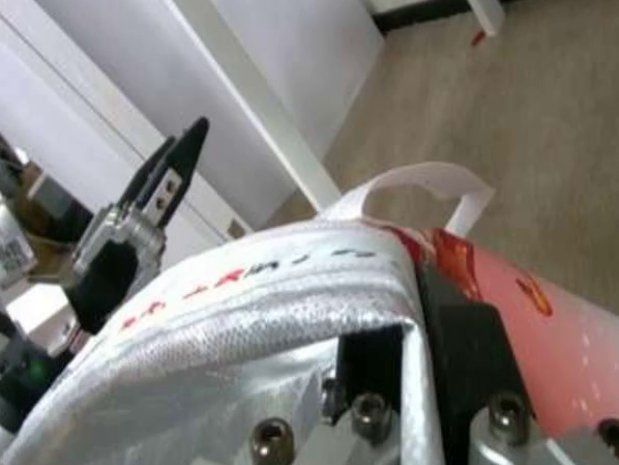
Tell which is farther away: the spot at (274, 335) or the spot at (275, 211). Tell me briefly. I'd go with the spot at (275, 211).
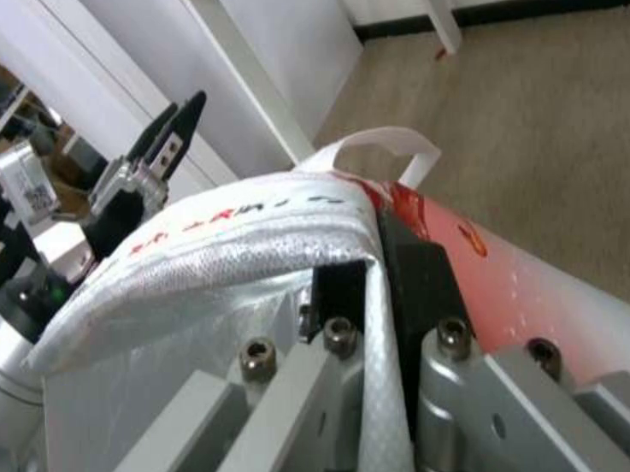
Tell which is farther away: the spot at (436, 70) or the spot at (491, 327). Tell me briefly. I'd go with the spot at (436, 70).
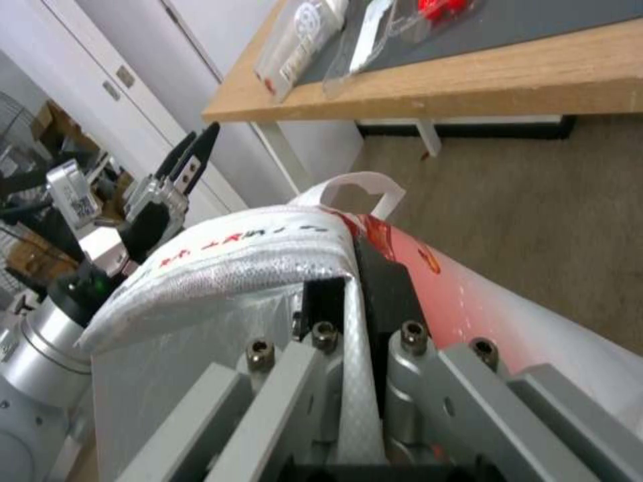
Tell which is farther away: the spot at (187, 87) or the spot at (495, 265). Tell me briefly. I'd go with the spot at (187, 87).
